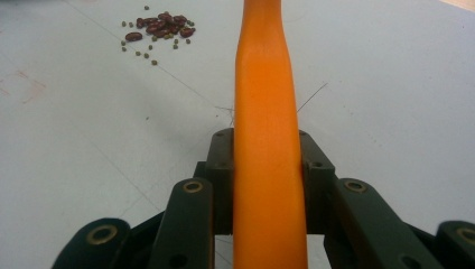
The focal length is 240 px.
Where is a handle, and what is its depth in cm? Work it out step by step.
Pixel: (267, 112)
Endpoints: (233, 135), (298, 133)
Size in the image = sqrt((298 - 233)^2 + (135 - 133)^2) = 65 px
Real size: about 2.3 cm
Depth = focal length * real size / size in the image = 240 * 2.3 / 65 = 8.5 cm
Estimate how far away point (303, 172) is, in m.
0.08
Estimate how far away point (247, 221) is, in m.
0.07
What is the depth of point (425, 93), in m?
0.23
